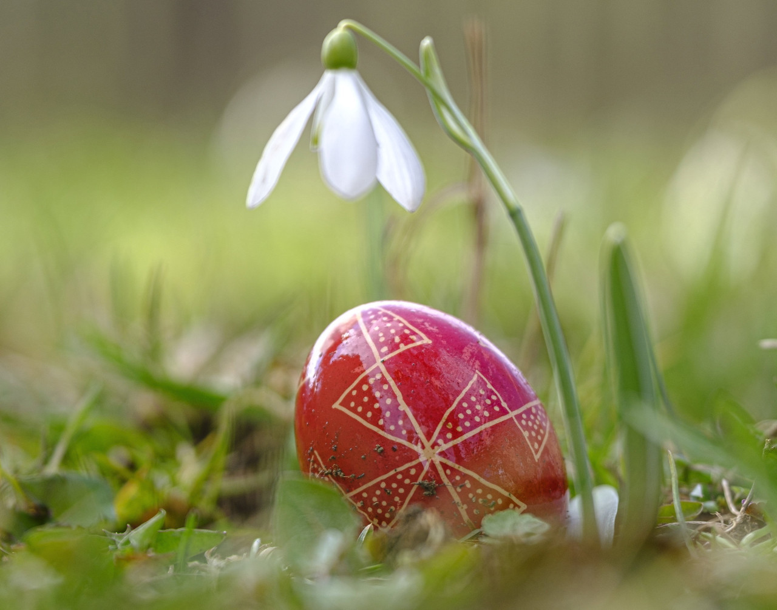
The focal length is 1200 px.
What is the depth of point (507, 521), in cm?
20.5
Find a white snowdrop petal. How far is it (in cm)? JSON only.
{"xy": [394, 155], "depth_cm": 22.1}
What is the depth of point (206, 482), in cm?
28.1
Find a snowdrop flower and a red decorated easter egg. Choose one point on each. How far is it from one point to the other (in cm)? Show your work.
Snowdrop flower: at (344, 135), depth ≈ 21.1 cm
Red decorated easter egg: at (425, 420), depth ≈ 22.3 cm
Gap in the image plane ≈ 5.3 cm
Depth gap = 22.3 − 21.1 = 1.2 cm
Total distance = √(gap in the image plane² + depth gap²) = √(5.3² + 1.2²) = 5.4 cm
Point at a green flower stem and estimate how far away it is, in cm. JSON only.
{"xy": [526, 245], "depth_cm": 21.4}
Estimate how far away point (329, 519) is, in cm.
20.5
